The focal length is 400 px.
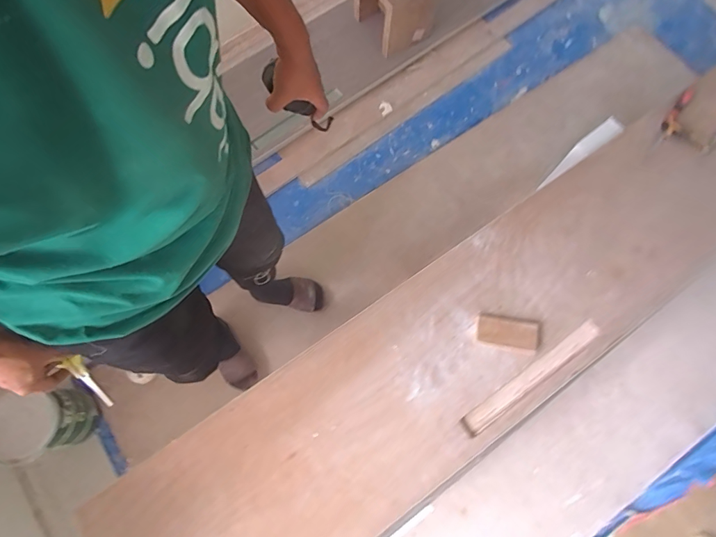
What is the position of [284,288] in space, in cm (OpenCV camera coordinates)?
(-23.0, 6.2, 124.6)

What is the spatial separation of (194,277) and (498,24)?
1.716 meters

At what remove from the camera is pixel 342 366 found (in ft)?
3.056

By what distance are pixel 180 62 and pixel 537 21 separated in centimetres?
185.4

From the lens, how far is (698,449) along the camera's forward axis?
3.782 ft

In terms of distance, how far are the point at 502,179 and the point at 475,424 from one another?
0.874m

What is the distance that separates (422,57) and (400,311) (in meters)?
1.121

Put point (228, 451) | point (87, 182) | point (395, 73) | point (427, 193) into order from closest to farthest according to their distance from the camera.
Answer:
point (87, 182), point (228, 451), point (427, 193), point (395, 73)

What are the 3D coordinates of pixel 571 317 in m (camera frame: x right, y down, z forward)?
(0.508, 0.117, 0.943)

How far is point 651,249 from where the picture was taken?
0.990 m

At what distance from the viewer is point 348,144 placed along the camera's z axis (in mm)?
1502

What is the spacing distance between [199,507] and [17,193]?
32.72 inches

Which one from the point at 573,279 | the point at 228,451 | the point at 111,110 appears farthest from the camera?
the point at 573,279

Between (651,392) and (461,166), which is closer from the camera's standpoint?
(651,392)

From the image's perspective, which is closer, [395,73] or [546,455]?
[546,455]

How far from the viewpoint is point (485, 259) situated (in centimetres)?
100.0

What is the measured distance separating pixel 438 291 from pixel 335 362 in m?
0.304

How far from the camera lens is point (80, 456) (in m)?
1.330

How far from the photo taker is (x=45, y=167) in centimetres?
22.9

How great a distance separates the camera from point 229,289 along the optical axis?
126.6cm

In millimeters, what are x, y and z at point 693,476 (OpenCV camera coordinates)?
(965, 597, 1141)

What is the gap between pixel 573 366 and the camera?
0.904m

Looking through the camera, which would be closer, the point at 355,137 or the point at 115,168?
the point at 115,168
